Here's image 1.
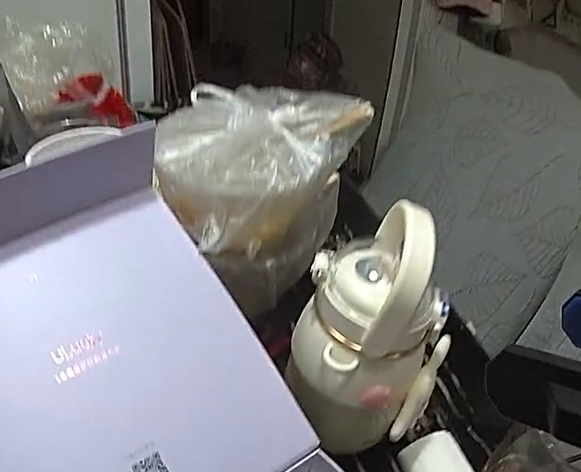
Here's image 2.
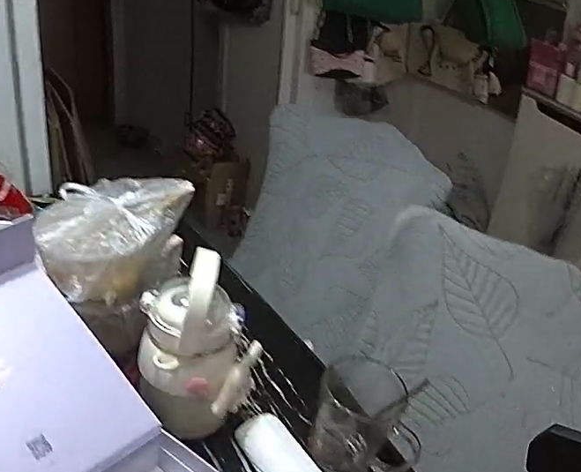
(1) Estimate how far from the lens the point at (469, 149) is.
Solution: Roughly 227.6 centimeters.
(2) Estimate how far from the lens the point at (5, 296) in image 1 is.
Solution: Approximately 30.2 centimeters.
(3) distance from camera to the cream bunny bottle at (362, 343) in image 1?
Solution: Around 33.0 centimeters.
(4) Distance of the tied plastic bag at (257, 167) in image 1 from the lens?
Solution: Maybe 40.1 centimeters.
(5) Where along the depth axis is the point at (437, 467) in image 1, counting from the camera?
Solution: Roughly 38.4 centimeters.
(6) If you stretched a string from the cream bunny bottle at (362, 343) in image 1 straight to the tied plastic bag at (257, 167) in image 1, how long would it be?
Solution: Close to 15.1 centimeters.
